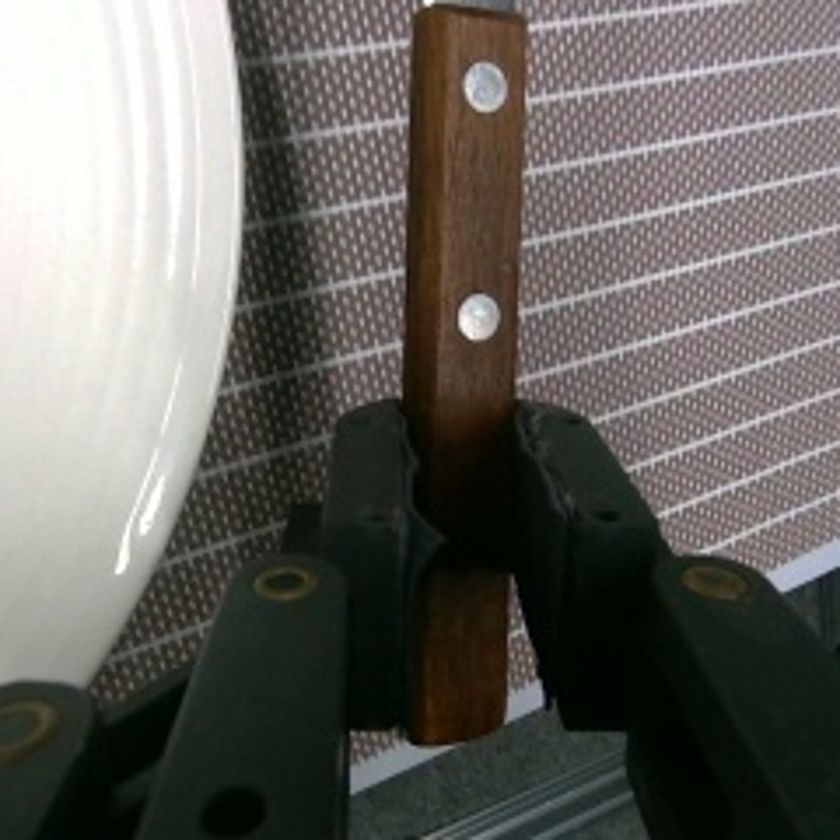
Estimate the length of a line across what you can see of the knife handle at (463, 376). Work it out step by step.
Physical size ≈ 1.3 cm
Edges: (402, 375), (511, 378)
Size in pixels = √((511 − 402)² + (378 − 375)²) = 109 px
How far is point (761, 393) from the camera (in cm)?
17.3
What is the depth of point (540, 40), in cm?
14.1
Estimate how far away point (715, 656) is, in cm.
6.0
